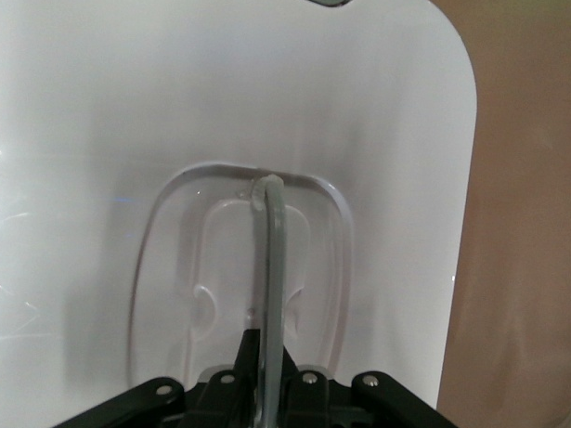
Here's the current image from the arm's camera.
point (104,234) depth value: 14.6 cm.
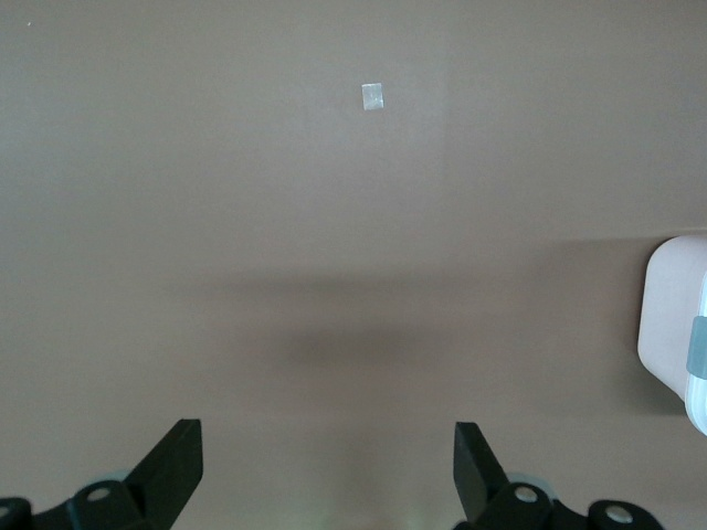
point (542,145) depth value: 53.7 cm.
